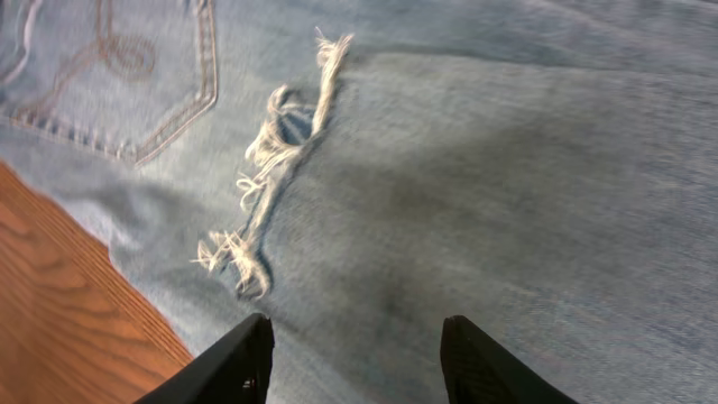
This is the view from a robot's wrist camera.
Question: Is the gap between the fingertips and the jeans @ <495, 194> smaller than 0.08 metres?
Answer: no

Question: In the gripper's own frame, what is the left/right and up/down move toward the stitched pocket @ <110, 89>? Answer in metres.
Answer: 0.16 metres to the left and 0.04 metres up, then it's aligned.

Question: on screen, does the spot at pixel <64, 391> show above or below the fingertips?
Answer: The spot at pixel <64, 391> appears below the fingertips in the shot.

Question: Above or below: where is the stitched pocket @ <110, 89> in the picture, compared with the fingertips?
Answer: In the picture, the stitched pocket @ <110, 89> is above the fingertips.

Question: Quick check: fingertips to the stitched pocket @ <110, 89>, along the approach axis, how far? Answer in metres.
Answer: 0.17 metres.

